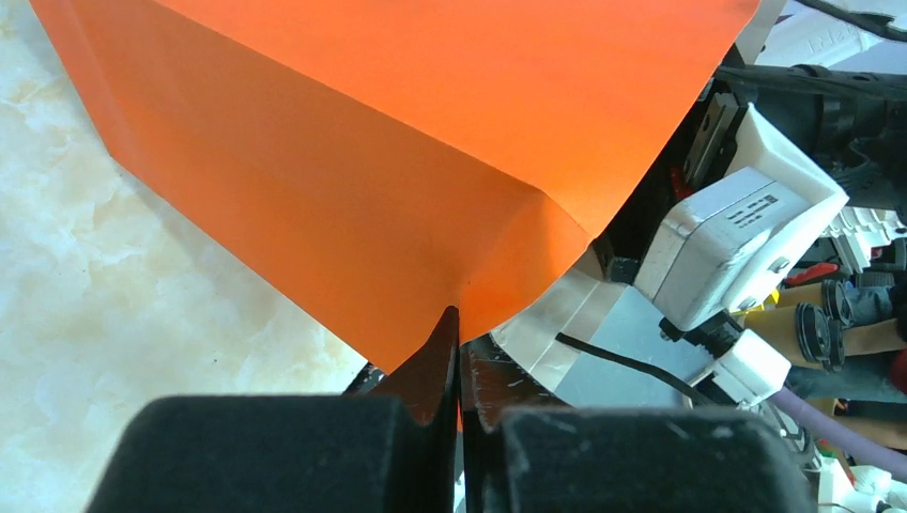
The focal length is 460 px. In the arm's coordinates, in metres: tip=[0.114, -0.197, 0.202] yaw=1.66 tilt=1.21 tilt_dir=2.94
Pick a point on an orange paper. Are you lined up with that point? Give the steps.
Orange paper: at (404, 146)
Going straight down, the gripper lands at: (279, 343)
Error right in the image ≈ -0.039 m (measured parallel to the ground, though from here the point appears right of the landing spot)
Error up in the image ≈ 0.037 m
Image right, in the arm's axes = (cos(yaw), sin(yaw)) = (cos(1.66), sin(1.66)) = (-0.089, 0.996)
Image up, in the arm's axes = (-sin(yaw), cos(yaw)) = (-0.996, -0.089)
Move = error right × image right + error up × image up = -0.039 × (-0.089, 0.996) + 0.037 × (-0.996, -0.089) = (-0.033, -0.042) m
New position = tip + move = (0.114, -0.197) + (-0.033, -0.042) = (0.081, -0.239) m
Length of the move = √((-0.033)² + (-0.042)²) = 0.053 m
Lined up (within 0.02 m)? 0.053 ≥ 0.02, so no
